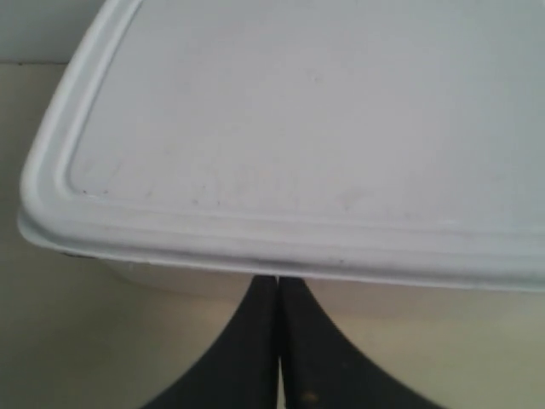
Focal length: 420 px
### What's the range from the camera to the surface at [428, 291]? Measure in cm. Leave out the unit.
16.5

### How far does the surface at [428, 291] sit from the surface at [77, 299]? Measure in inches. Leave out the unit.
5.7

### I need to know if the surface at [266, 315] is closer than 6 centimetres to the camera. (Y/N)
N

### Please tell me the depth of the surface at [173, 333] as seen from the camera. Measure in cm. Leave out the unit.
16.9

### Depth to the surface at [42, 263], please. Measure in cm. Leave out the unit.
19.5

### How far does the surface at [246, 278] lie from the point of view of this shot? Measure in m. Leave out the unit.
0.162

